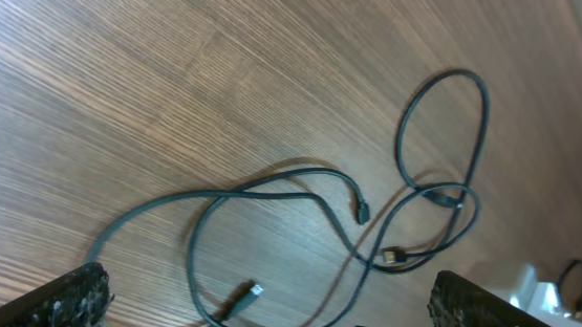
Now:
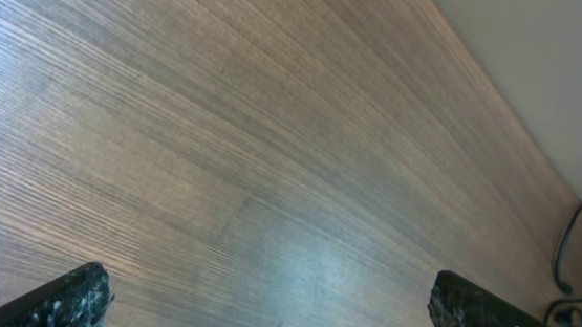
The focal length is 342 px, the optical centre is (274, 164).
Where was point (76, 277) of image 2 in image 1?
on the gripper
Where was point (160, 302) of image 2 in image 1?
[114, 138]
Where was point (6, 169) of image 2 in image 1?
out of view
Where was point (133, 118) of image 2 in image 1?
out of view
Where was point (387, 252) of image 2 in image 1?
[384, 132]
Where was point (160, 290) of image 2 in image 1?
[113, 125]
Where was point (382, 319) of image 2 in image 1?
[370, 206]
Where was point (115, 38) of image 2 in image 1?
out of view
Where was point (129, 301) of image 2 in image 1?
[77, 130]
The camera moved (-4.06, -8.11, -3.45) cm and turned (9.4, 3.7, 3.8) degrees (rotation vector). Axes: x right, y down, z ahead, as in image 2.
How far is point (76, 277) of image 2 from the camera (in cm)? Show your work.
Same point in image 1: it moves with the camera, so can't triangulate
Depth by eye ≈ 8.1 cm
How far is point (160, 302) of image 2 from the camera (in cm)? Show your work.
Same point in image 1: (114, 138)
Lens distortion: small
With the camera's turn undone = (114, 138) rotated by (-9.4, -3.7, -3.8) degrees = (86, 206)
Parallax in y = 206 − 302 = -96 px
Pixels from centre = 206 − 164 = 42 px
Depth = (focal length × move down − pixels from centre × move ahead) / parallax = (342 × (-8.11) − 42 × (-3.45)) / (-96) = (-2773.62 − (-144.9)) / (-96) = -2628.72 / (-96) = 27.4 cm
